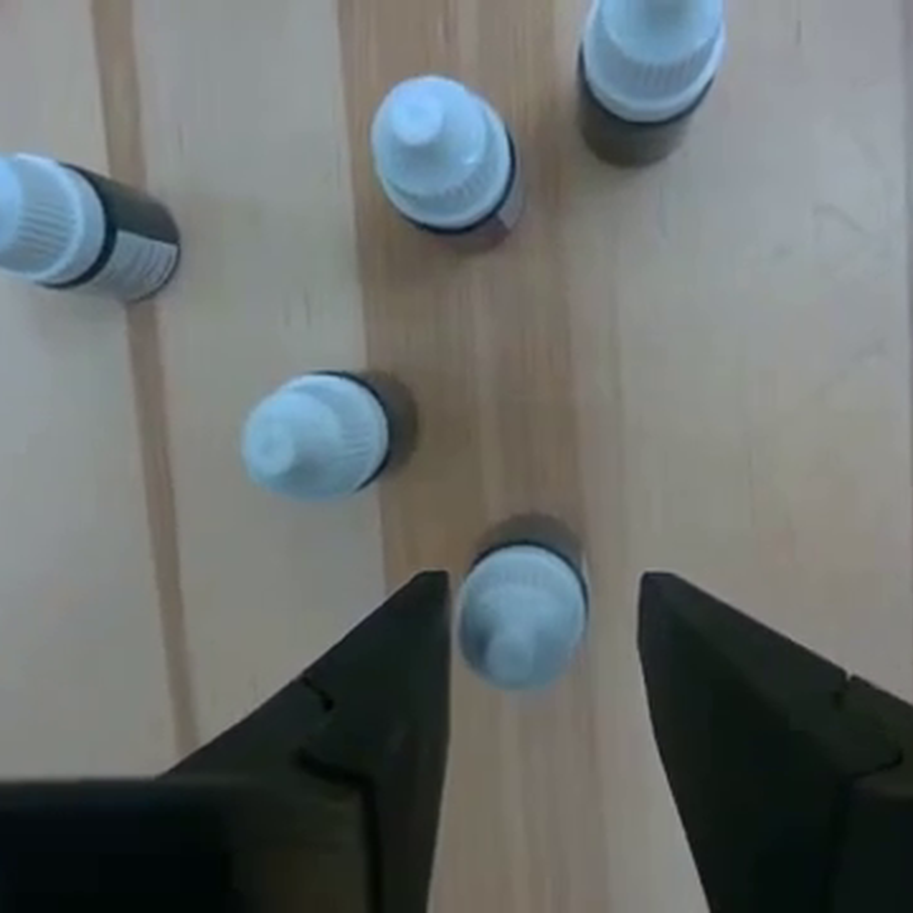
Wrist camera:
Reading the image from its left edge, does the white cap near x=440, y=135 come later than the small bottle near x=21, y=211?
yes
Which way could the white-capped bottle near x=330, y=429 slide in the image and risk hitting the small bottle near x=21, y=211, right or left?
left
